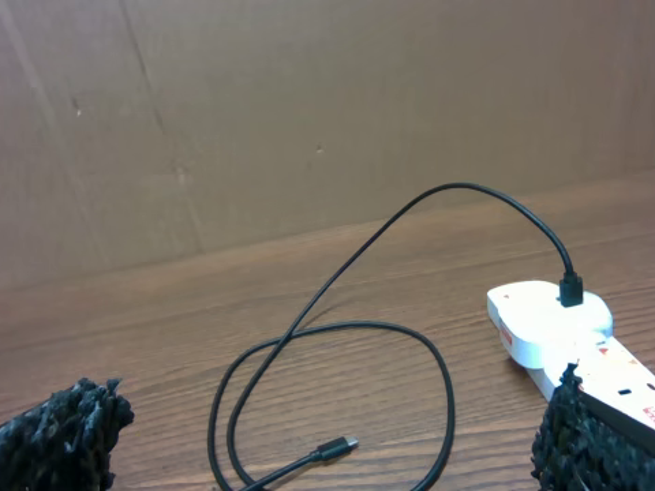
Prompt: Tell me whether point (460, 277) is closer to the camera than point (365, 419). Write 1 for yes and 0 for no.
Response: 0

